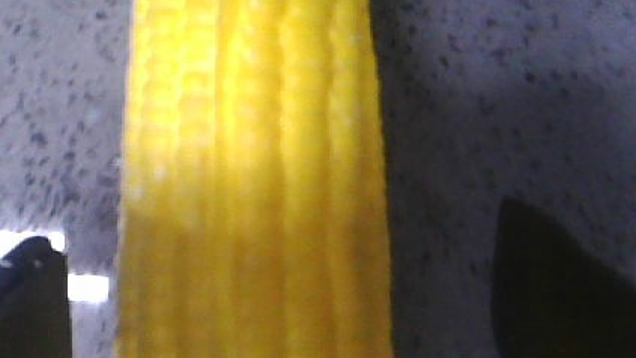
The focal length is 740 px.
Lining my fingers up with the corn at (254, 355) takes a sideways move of 0.6 cm to the left.
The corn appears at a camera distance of 11.2 cm.
